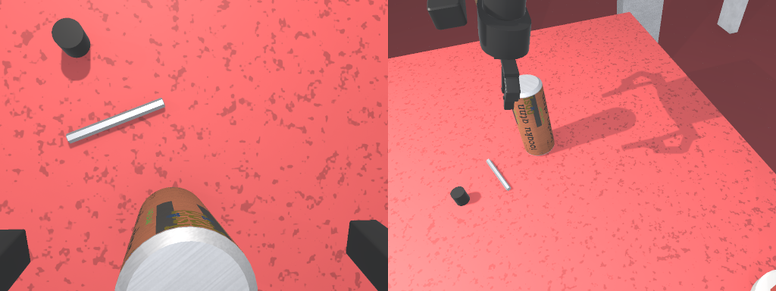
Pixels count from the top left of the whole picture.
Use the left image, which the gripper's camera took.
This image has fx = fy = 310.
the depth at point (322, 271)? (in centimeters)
25.7cm, roughly.
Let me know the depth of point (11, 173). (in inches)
Depth: 9.1in.
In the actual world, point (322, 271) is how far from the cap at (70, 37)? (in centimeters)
About 26.2cm.
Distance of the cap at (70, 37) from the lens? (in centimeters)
The cap at (70, 37) sits about 21.5cm away.
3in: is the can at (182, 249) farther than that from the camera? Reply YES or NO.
YES
